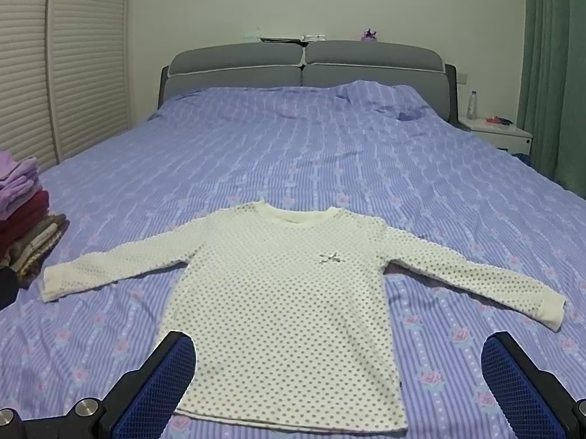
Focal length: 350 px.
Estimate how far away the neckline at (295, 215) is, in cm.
59.7
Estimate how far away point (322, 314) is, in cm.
40.4
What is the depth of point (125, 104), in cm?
211.1
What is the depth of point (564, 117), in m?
1.607
